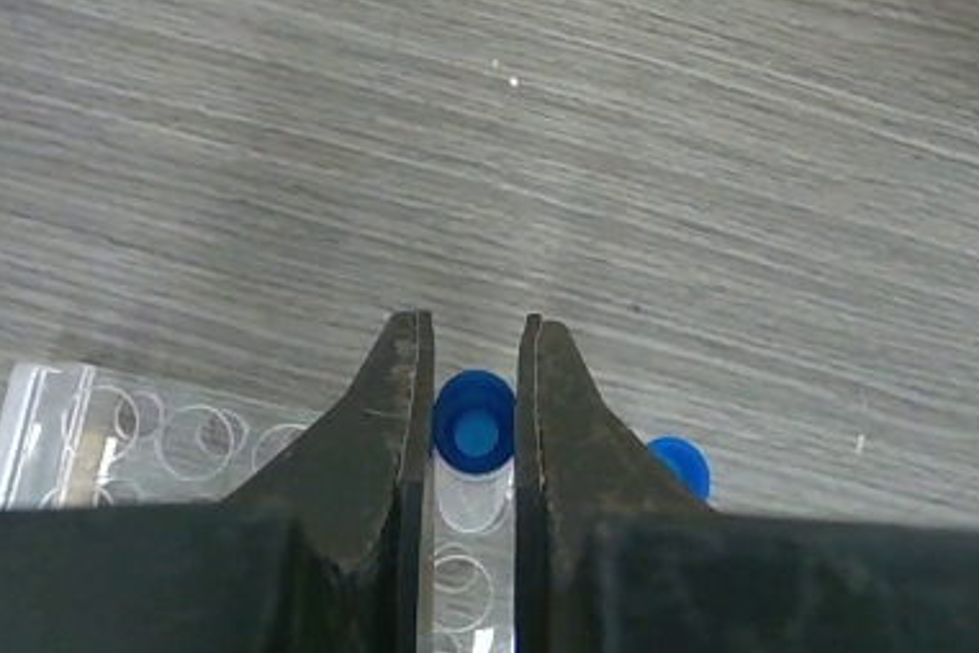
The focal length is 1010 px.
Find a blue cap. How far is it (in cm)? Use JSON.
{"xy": [474, 410], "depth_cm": 13.2}
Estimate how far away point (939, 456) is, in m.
0.24
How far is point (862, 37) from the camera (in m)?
0.25
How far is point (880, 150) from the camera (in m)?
0.25
